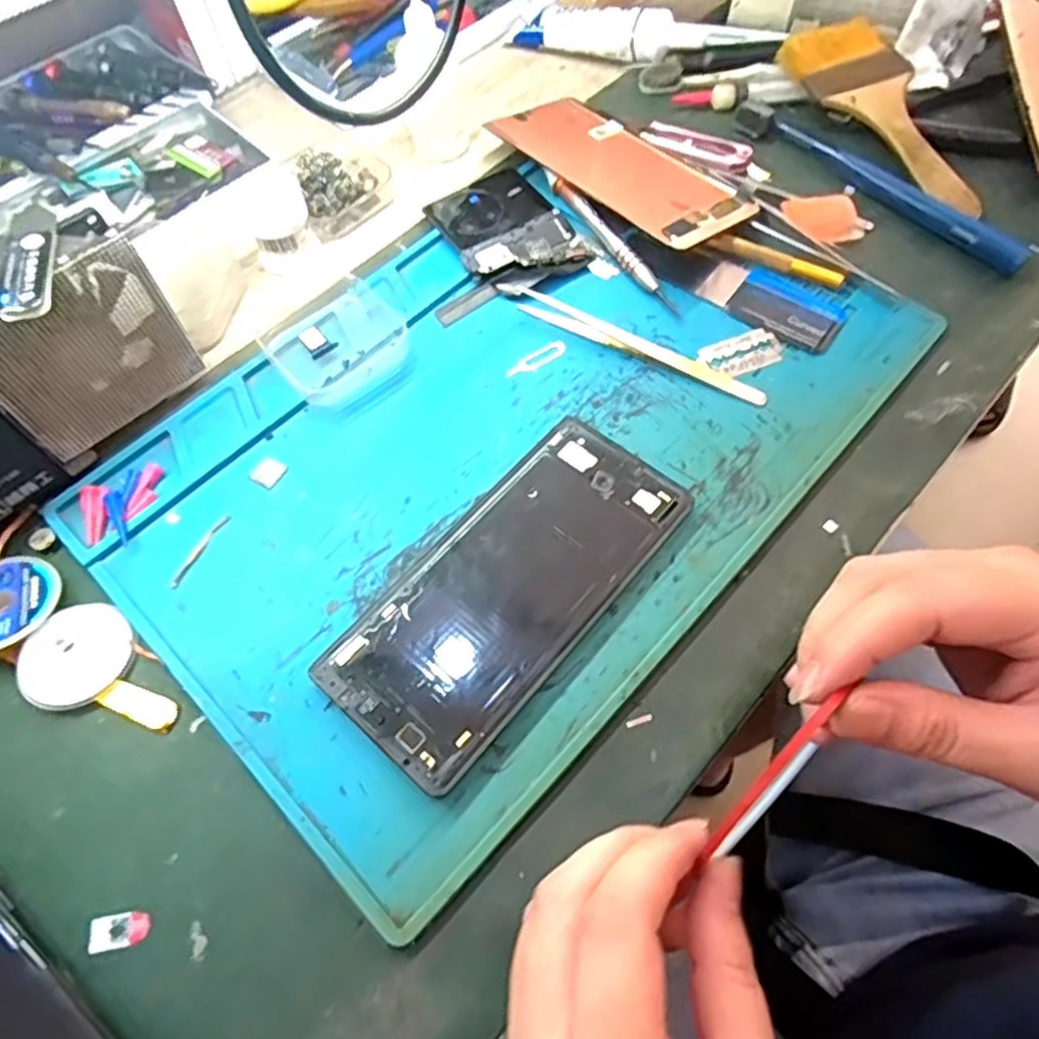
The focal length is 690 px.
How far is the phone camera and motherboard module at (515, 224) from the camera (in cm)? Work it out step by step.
Edges: (426, 212), (606, 258)
Real size across the line of sight ≈ 10.5 cm
Size in pixels = √((606 − 426)² + (258 − 212)²) = 186 px
Depth = focal length × real size ÷ size in pixels = 690 × 10.5 ÷ 186 = 39.0 cm
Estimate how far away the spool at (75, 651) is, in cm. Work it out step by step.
Edges: (17, 657), (133, 657)
Real size across the line of sight ≈ 4.7 cm
Size in pixels = 133 − 17 = 116 px
Depth = focal length × real size ÷ size in pixels = 690 × 4.7 ÷ 116 = 28.0 cm
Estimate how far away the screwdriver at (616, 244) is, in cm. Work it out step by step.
Edges: (544, 169), (678, 315)
Real size across the line of sight ≈ 10.9 cm
Size in pixels = √((678 − 544)² + (315 − 169)²) = 198 px
Depth = focal length × real size ÷ size in pixels = 690 × 10.9 ÷ 198 = 38.0 cm
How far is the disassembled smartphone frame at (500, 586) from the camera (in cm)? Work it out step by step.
Edges: (369, 738), (645, 463)
Real size across the line of sight ≈ 16.3 cm
Size in pixels = √((645 − 369)² + (738 − 463)²) = 390 px
Depth = focal length × real size ÷ size in pixels = 690 × 16.3 ÷ 390 = 28.8 cm
